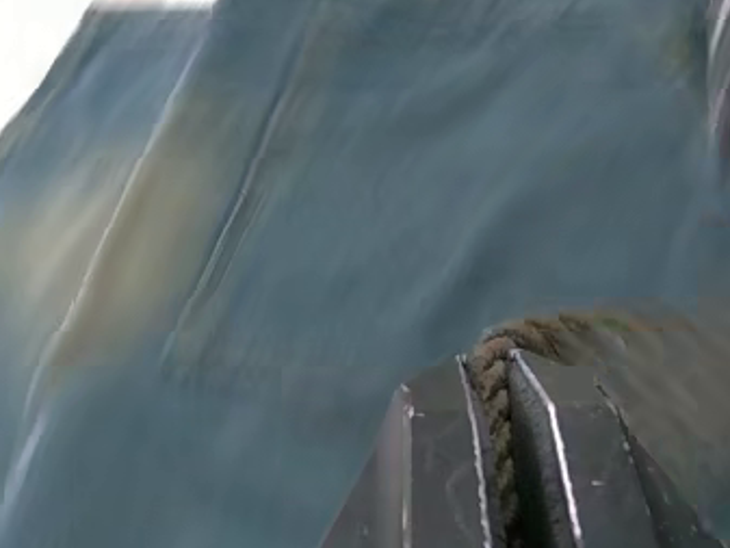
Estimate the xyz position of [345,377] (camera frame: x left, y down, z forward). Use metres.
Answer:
(0.005, 0.028, 0.234)

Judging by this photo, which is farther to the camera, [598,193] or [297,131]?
[297,131]

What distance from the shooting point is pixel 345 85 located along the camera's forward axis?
29.8cm

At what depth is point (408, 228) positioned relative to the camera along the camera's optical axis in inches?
9.99

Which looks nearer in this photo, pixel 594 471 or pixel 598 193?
pixel 594 471

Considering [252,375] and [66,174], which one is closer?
[252,375]

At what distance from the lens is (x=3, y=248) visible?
0.36 metres

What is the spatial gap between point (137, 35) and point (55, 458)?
0.730 feet

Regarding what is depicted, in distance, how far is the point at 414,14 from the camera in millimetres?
302

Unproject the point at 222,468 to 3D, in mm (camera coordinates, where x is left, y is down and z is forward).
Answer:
(39, 53, 233)

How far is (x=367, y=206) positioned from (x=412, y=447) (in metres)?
0.20

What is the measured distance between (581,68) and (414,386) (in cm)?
20.0

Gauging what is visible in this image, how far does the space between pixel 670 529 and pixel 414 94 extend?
0.23 m

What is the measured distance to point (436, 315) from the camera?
0.756 feet

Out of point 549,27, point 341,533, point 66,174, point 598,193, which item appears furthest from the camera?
point 66,174

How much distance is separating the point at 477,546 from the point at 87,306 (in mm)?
250

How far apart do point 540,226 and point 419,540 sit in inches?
6.90

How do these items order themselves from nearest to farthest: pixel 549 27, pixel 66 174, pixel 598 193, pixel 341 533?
1. pixel 341 533
2. pixel 598 193
3. pixel 549 27
4. pixel 66 174

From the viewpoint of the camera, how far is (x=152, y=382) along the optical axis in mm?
260

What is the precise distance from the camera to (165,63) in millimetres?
376

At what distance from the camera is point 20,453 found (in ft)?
0.86

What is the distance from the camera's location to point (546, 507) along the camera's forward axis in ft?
0.22

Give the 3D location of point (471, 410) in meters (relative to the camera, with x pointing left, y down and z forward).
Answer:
(-0.010, 0.012, 0.075)
